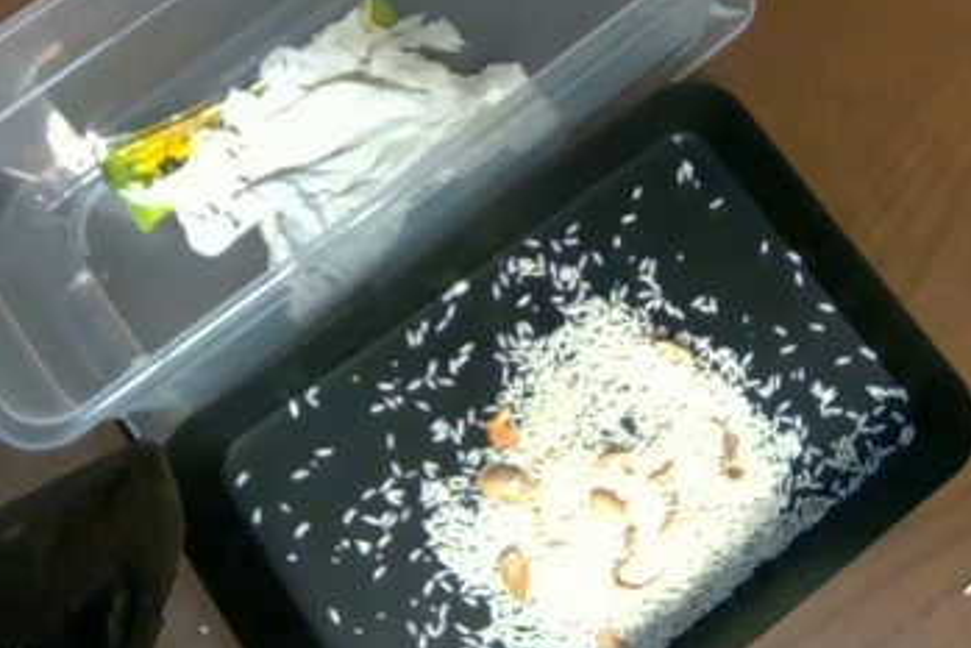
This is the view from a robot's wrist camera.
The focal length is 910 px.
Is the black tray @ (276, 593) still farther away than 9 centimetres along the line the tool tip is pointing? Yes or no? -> yes
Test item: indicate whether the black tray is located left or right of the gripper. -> left
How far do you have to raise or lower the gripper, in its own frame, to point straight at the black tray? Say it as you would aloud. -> twenty-two centimetres down
